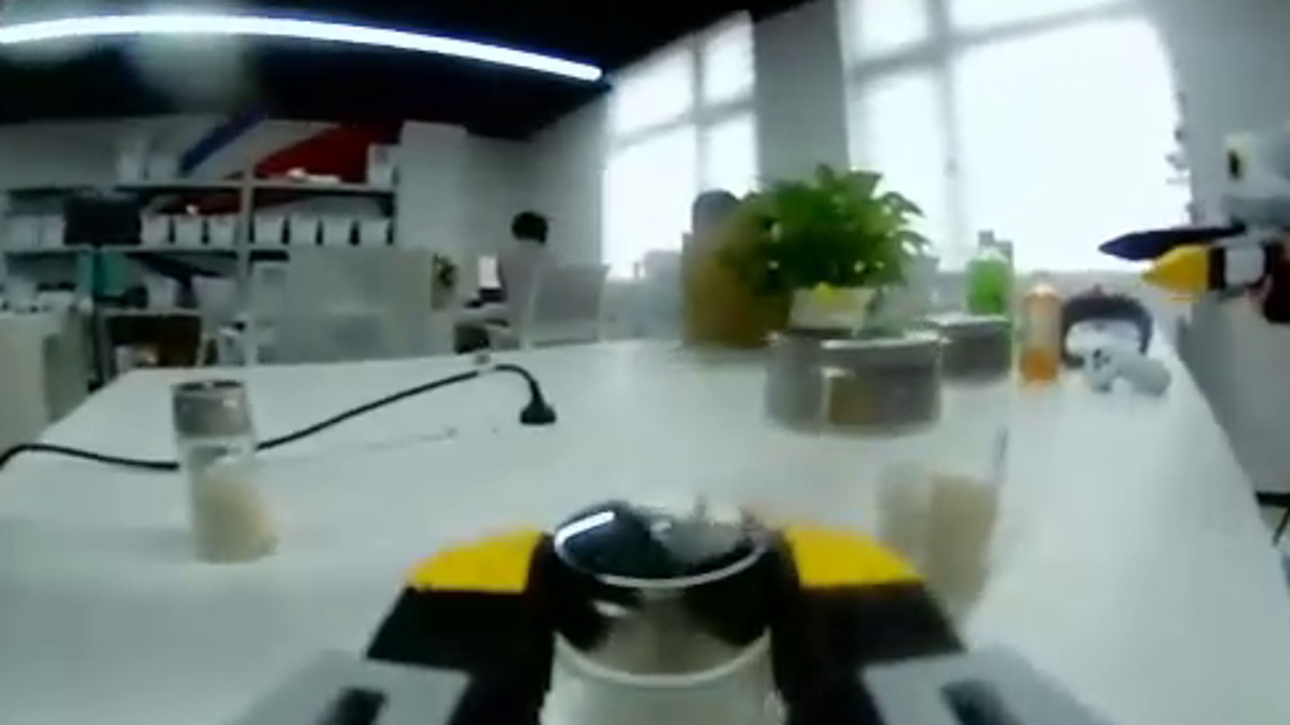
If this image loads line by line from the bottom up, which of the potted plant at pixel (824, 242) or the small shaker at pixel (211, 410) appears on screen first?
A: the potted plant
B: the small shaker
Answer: B
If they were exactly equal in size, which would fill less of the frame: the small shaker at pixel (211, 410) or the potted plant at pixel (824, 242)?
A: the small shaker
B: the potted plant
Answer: B
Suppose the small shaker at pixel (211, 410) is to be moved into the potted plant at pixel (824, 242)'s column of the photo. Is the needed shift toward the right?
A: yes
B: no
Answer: A
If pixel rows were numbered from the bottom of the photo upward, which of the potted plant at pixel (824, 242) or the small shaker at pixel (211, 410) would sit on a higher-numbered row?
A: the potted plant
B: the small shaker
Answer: A
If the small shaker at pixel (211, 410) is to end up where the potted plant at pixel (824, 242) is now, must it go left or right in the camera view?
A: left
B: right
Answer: B
